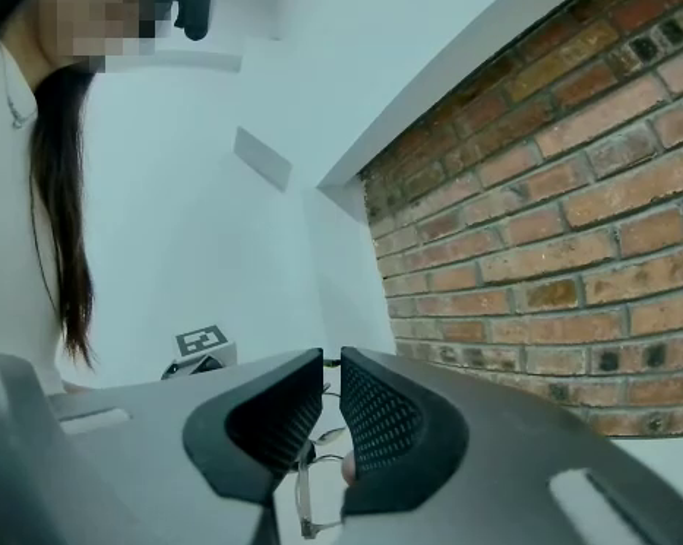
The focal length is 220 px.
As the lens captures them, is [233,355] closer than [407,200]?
Yes

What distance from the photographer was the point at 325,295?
61.2cm

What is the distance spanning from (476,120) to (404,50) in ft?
0.643

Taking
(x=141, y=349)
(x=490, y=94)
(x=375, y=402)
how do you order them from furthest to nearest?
(x=141, y=349), (x=490, y=94), (x=375, y=402)

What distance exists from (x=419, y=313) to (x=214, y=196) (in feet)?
2.182

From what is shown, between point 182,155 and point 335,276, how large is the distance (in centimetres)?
62.5

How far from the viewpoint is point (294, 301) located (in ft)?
2.005

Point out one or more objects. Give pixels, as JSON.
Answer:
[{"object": "brick wall", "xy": [600, 238]}, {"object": "glasses", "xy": [310, 494]}]

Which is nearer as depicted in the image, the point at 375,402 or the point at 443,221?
the point at 375,402

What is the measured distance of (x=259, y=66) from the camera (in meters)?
0.621

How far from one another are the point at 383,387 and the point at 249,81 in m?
1.026

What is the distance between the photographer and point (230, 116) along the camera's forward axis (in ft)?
2.023

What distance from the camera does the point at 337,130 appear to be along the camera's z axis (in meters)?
0.474

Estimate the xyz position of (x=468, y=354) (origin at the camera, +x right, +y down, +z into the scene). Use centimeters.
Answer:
(27.5, 18.4, 44.1)

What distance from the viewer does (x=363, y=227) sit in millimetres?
679

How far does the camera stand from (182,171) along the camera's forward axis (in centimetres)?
54.4

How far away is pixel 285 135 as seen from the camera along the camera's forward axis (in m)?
0.611

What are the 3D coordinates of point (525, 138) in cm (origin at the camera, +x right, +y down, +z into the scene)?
(32.3, -22.0, 27.3)
